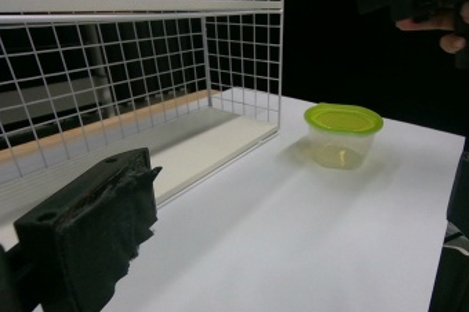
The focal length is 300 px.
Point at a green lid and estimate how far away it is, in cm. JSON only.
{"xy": [341, 119], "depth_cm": 42.1}
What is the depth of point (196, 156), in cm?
39.8
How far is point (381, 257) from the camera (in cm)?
26.6
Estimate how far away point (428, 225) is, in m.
0.31
